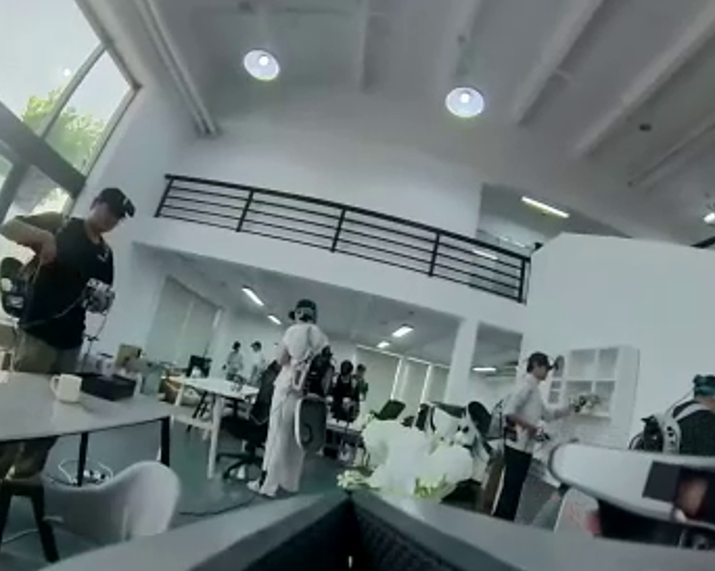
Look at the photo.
> What's the range from the camera to pixel (498, 61)? A rough figure will do.
14 ft
> What's the range from the camera to pixel (467, 341)? A rough figure will do.
14 ft
> What's the range from the camera to pixel (212, 134)? A rough figure will do.
17 ft
